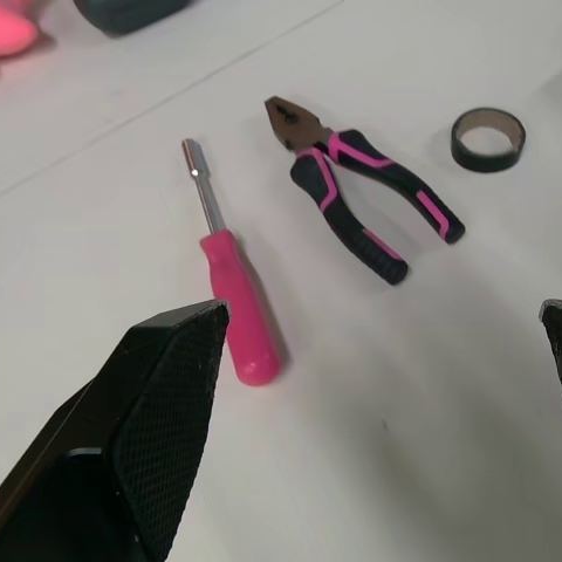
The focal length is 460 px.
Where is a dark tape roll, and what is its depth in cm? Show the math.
Position in the image: (499, 120)
Opposite edges: (451, 140), (525, 140)
Size in the image = 525 - 451 = 74 px
Real size: about 4.1 cm
Depth = focal length * real size / size in the image = 460 * 4.1 / 74 = 25.5 cm
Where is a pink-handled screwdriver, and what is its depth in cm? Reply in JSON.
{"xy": [248, 334], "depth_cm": 21.0}
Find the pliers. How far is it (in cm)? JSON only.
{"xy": [299, 129], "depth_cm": 27.7}
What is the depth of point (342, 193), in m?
0.264
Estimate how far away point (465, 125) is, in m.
0.276
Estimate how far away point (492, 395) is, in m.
0.198
